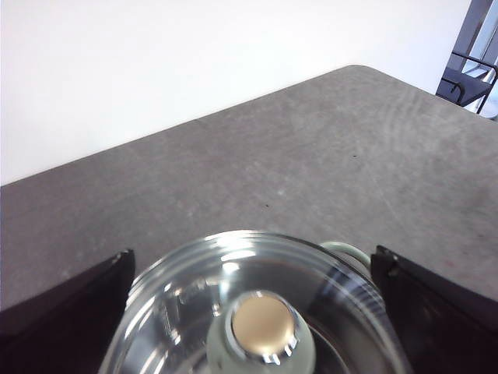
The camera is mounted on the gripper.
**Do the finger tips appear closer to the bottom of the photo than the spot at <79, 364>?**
no

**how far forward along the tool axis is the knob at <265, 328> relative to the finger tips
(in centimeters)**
6.2

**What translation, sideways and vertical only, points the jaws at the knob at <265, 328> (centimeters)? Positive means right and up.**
0.7, -8.9

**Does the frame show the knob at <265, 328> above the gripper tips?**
no

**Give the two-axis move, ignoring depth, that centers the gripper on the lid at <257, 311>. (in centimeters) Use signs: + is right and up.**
0.2, -8.4

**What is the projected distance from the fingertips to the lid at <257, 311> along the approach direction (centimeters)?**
7.3

